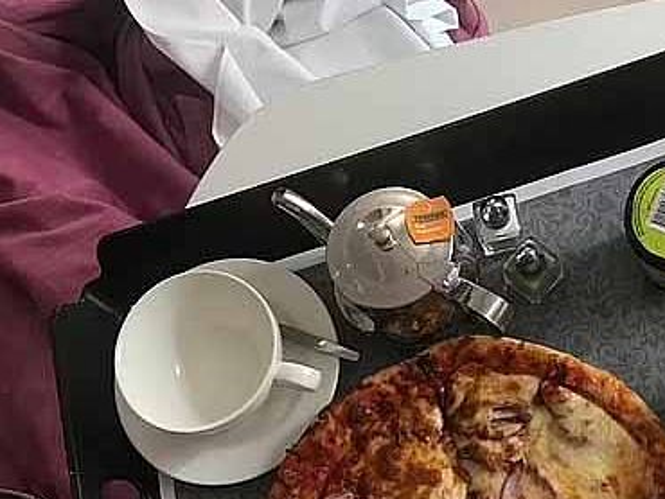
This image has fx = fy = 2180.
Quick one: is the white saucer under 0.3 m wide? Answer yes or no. Yes
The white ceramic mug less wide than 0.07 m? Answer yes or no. No
